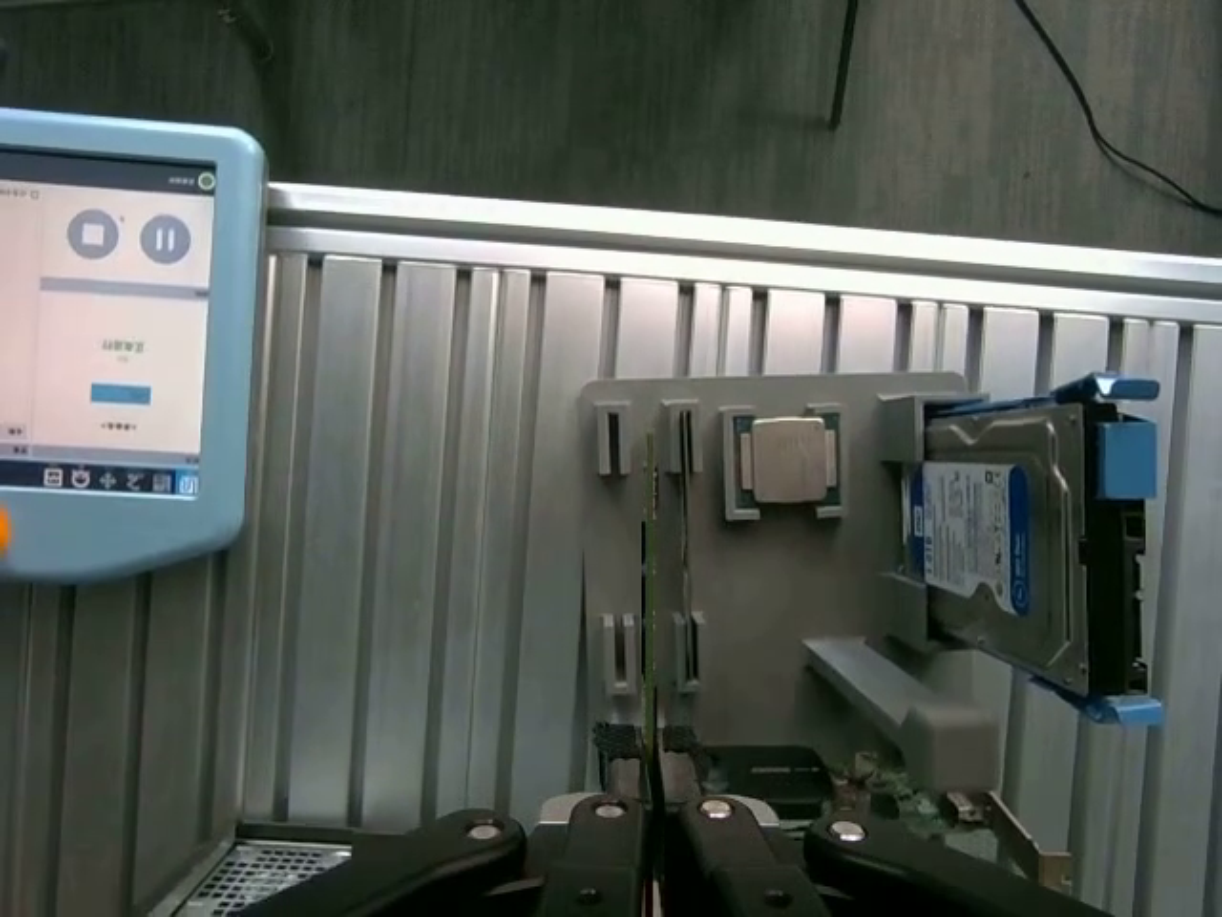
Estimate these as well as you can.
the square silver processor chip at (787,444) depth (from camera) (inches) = 15.3
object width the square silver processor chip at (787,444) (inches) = 1.6
